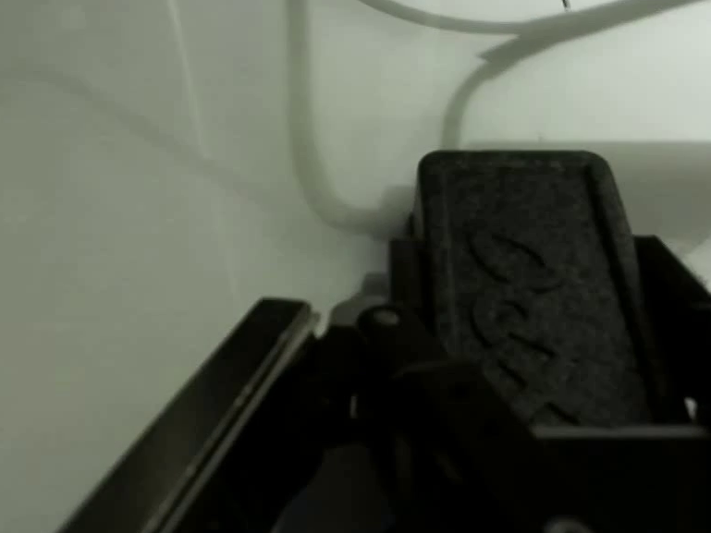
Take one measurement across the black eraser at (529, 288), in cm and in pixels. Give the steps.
Real span ≈ 4.5 cm
Endpoints: (429, 297), (638, 279)
Apparent span = √((638 − 429)² + (297 − 279)²) = 210 px
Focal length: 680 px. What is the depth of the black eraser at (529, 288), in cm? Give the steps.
Distance = focal length × real span ÷ apparent span = 680 × 4.5 ÷ 210 = 14.6 cm
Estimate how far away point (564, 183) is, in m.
0.161
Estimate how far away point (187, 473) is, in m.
0.084
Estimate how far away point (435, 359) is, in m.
0.105
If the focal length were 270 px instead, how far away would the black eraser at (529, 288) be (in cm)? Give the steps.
Distance = focal length × real span ÷ apparent span = 270 × 4.5 ÷ 210 = 5.8 cm
